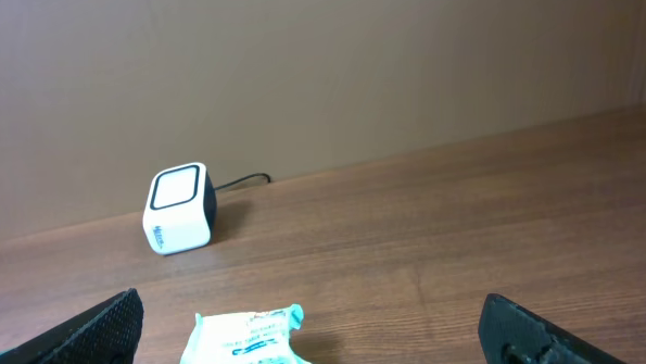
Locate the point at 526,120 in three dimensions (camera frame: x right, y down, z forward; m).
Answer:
(0.341, -0.104, 0.599)

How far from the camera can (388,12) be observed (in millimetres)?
519

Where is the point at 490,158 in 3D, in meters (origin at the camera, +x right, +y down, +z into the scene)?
(0.253, -0.036, 0.541)

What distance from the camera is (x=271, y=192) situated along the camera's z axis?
60.0 centimetres

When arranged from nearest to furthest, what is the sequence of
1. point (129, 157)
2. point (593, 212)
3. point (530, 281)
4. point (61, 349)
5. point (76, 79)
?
1. point (61, 349)
2. point (530, 281)
3. point (593, 212)
4. point (76, 79)
5. point (129, 157)

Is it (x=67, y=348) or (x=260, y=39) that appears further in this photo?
(x=260, y=39)

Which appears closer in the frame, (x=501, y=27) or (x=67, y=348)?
(x=67, y=348)

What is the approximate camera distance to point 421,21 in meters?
0.526

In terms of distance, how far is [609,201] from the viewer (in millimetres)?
394

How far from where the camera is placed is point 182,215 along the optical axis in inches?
18.71

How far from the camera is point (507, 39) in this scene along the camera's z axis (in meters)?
0.540

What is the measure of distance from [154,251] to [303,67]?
0.361 metres

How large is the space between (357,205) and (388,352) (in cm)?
23.9

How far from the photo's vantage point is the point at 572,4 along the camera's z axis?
52.0cm

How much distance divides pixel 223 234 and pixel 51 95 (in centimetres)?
37.6

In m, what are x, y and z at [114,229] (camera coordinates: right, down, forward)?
(-0.372, 0.085, 0.612)

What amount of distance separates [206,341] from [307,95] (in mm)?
400

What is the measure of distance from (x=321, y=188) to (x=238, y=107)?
0.634 feet

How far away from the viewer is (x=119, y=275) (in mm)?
476

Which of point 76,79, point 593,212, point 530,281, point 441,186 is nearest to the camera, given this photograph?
point 530,281

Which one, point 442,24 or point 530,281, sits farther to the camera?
point 442,24

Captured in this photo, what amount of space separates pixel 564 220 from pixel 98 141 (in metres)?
0.696

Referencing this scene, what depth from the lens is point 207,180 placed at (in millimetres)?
535
